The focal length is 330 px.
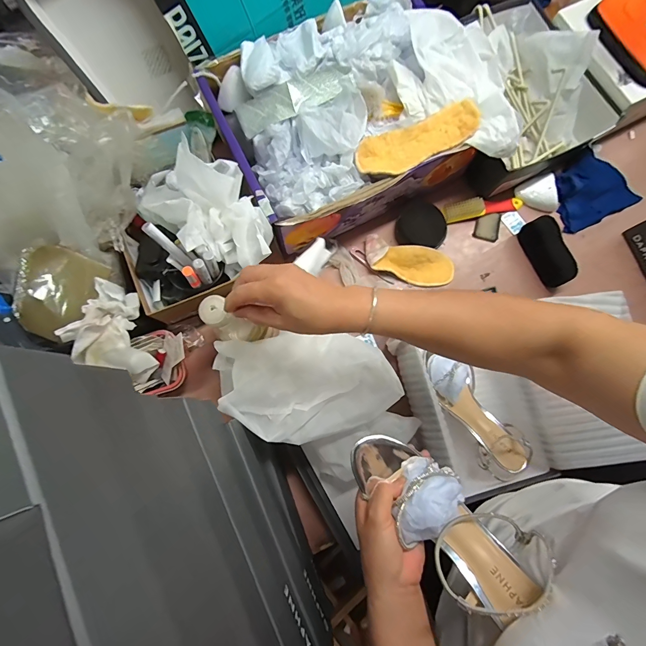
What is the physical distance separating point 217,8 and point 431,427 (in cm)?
69.2

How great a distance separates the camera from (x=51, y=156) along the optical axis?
41.2 cm

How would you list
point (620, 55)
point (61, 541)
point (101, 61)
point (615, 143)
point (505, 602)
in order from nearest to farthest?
point (61, 541), point (505, 602), point (101, 61), point (620, 55), point (615, 143)

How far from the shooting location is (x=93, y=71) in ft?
1.698

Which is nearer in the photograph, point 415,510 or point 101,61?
point 415,510

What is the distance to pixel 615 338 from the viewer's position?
0.261 m

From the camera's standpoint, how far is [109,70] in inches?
20.71

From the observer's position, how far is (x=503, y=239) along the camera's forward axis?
64.1 cm

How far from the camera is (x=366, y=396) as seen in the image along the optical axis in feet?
1.529

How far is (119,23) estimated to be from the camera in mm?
493

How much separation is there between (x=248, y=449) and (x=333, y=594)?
51.8 centimetres

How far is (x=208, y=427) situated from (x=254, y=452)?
0.118 metres

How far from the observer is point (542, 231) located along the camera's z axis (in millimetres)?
580

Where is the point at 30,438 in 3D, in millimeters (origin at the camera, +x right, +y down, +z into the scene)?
(-106, 42, 120)

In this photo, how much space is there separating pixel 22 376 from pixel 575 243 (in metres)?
0.830

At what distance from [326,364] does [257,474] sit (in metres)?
0.175

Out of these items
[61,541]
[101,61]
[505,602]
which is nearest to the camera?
[61,541]

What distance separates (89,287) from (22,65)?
38.3cm

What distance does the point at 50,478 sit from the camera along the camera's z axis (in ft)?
0.392

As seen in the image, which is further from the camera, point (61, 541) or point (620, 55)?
point (620, 55)

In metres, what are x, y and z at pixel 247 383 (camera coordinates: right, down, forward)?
(-0.099, 0.079, 0.435)

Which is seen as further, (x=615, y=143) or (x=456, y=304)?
(x=615, y=143)

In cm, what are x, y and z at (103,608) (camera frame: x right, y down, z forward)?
(-7.6, 9.9, 11.5)
